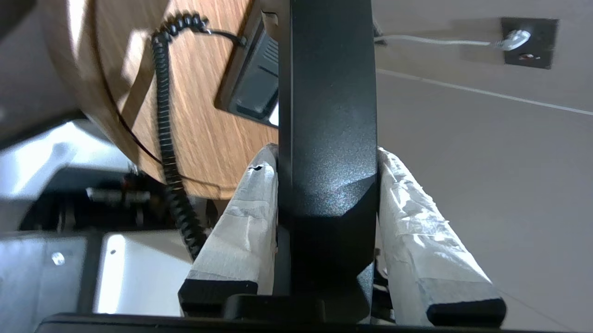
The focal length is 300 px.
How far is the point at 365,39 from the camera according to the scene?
9.7 cm

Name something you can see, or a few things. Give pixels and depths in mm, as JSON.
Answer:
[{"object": "phone handset", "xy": [326, 139], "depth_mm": 94}]

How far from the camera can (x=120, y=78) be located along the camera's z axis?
281 mm

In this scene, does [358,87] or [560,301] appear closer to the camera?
[358,87]

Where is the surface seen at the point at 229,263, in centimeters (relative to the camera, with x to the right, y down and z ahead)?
(-1.5, 2.0, 6.4)

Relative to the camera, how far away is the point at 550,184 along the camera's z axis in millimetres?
746

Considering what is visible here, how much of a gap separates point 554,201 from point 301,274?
89.4cm

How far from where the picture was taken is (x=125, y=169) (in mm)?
638

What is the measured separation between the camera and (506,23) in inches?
22.80

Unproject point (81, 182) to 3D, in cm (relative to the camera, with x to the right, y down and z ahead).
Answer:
(-42.2, 2.3, 58.3)

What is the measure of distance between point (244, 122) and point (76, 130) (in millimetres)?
369

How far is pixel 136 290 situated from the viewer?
47.6 centimetres

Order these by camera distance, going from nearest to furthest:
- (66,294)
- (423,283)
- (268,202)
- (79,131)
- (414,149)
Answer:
(423,283) → (268,202) → (66,294) → (79,131) → (414,149)

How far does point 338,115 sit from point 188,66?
0.897 ft

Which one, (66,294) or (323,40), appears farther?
(66,294)

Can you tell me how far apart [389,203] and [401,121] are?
1.000m

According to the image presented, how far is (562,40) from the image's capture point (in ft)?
1.840

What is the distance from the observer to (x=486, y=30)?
2.030ft
